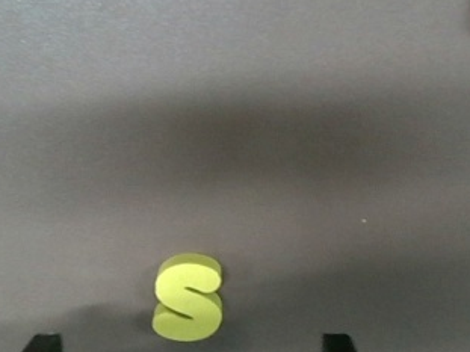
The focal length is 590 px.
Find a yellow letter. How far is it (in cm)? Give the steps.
Position in the image: (188, 314)
Edges: (187, 254), (187, 340)
Span in the image = 340 - 254 = 86 px
True span: about 2.6 cm
Depth = focal length * true span / span in the image = 590 * 2.6 / 86 = 17.8 cm
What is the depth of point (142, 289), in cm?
17.6
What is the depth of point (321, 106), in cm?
16.9
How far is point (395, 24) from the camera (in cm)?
16.6
